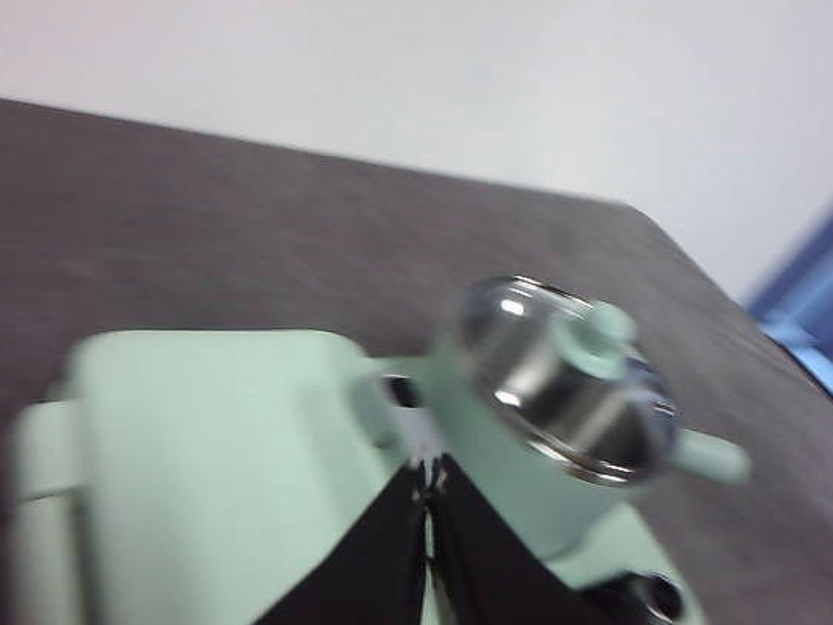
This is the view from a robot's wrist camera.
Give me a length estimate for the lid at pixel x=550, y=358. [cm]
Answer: 15.0 centimetres
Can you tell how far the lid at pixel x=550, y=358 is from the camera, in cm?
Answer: 40.6 centimetres
